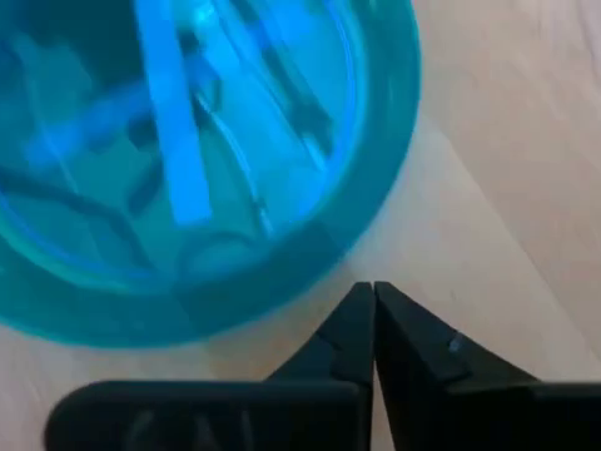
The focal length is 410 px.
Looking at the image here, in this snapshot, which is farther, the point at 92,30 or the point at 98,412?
the point at 92,30

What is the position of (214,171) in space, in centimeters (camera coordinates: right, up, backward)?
(-2.5, 1.6, -12.5)

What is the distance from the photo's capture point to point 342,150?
12.3cm

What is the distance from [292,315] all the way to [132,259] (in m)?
0.050

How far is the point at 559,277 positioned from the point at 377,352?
0.205 ft

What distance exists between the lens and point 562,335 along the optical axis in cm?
10.8

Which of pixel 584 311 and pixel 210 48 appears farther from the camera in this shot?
pixel 210 48

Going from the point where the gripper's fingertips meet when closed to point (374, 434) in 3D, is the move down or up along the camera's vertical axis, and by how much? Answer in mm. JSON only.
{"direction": "down", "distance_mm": 37}

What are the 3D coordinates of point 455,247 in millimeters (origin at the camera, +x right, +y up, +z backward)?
(45, -6, -115)

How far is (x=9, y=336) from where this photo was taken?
0.121 metres

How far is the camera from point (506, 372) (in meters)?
0.058

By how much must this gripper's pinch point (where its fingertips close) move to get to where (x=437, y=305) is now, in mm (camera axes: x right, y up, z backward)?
(20, -3, -5)

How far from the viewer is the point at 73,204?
0.127 metres

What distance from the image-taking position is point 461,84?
0.124m

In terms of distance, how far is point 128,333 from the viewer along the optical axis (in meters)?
0.118

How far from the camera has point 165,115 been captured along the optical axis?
129mm

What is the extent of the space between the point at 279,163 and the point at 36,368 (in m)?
0.090

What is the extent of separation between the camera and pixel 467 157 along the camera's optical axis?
0.393 feet

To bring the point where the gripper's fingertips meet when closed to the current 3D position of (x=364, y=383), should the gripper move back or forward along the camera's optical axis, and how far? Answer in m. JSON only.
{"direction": "back", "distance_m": 0.051}

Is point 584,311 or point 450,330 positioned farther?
point 584,311

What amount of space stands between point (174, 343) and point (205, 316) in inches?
0.45

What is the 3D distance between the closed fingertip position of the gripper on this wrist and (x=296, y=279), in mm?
22

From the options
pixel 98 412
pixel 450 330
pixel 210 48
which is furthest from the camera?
pixel 210 48

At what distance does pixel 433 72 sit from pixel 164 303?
0.353 feet

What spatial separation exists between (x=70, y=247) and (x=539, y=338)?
0.451ft

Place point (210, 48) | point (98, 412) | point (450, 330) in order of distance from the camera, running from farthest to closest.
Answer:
point (210, 48) > point (450, 330) > point (98, 412)

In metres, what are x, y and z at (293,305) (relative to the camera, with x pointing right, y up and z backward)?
(-0.002, -0.023, -0.116)
